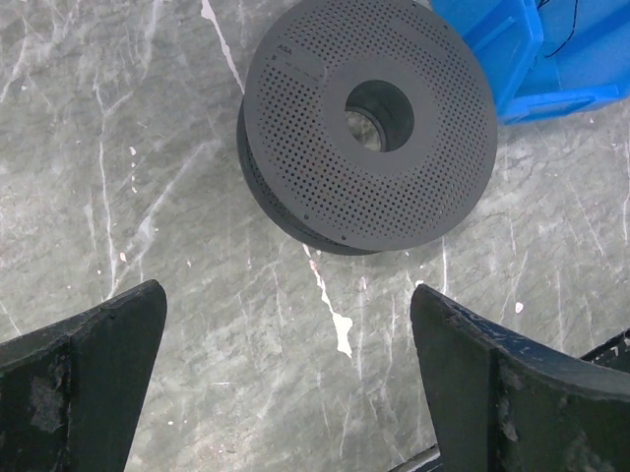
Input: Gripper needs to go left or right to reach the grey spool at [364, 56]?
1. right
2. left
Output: 1
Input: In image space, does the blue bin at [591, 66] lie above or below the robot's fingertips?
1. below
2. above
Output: 2
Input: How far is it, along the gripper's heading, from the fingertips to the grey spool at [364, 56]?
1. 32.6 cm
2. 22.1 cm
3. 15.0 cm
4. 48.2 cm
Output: 2
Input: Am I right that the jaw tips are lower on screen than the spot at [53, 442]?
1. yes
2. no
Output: 2
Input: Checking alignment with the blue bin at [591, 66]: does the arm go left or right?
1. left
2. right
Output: 2
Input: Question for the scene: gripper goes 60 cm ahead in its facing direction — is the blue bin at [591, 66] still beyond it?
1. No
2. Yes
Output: 1
